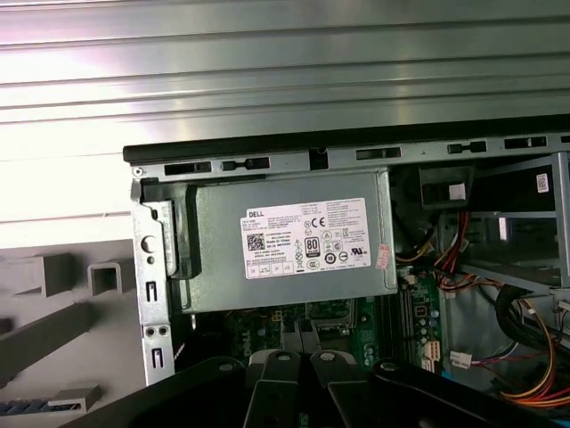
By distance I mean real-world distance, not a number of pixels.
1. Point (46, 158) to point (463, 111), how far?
44.3 cm
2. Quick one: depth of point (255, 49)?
36.8 cm
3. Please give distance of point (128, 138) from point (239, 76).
13.3 cm
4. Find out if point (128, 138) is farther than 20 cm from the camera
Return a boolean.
true
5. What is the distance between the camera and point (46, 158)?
36.4 cm
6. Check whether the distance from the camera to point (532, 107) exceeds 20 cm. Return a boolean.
true
